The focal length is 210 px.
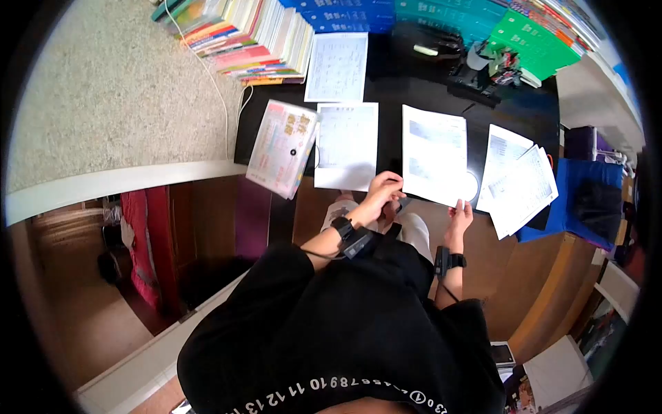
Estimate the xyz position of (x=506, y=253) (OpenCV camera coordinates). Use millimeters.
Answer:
(1357, 405, 1139)

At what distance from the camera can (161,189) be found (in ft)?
5.071

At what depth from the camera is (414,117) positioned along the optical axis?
0.570 meters

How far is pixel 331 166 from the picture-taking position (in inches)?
28.39

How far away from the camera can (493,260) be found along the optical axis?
3.895ft

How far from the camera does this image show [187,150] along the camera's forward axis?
0.596m

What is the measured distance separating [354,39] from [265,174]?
24.19 inches

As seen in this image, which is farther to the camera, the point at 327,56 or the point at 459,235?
the point at 327,56

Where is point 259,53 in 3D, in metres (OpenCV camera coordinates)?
(-0.209, -0.444, 0.502)

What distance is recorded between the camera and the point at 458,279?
406mm

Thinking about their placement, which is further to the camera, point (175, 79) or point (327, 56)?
point (327, 56)

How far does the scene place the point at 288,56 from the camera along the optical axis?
21.13 inches

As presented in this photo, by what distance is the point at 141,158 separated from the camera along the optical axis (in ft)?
1.403

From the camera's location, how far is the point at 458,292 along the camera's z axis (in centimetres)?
39.3

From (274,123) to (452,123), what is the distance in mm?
623

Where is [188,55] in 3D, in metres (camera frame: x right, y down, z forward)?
(-0.454, -0.469, 0.450)

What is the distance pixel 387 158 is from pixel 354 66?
78.4 cm

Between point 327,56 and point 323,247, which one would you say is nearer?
point 323,247

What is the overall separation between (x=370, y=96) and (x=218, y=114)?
0.917 metres

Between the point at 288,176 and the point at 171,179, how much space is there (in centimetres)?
43.2

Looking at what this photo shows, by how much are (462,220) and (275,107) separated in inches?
28.48
